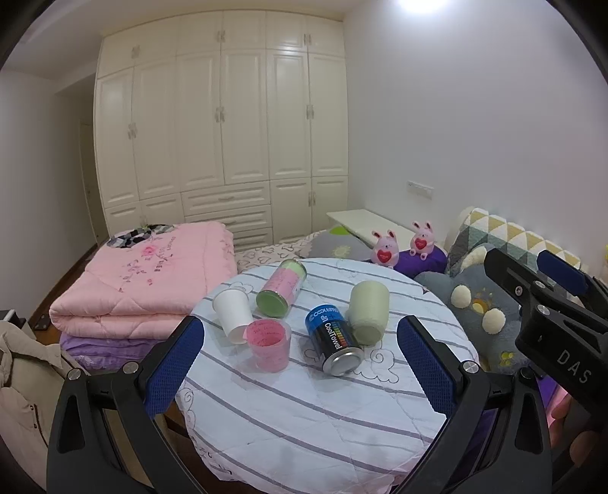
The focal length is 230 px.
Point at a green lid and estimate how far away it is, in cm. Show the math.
Position in the image: (271, 304)
Edge pixels: (256, 296), (287, 312)
Apparent span = sqrt((287 - 256)**2 + (312 - 296)**2) = 35 px
Real span ~ 6.5 cm
Distance = focal length * real span / apparent span = 230 * 6.5 / 35 = 42.7 cm
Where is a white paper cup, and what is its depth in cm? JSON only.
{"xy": [231, 304], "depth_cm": 39.0}
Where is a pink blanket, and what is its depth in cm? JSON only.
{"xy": [136, 292], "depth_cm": 75.2}
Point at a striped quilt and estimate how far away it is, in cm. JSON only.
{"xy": [300, 429], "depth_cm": 23.4}
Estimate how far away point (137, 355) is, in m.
0.75
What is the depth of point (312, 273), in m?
0.60
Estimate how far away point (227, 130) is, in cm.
170.2
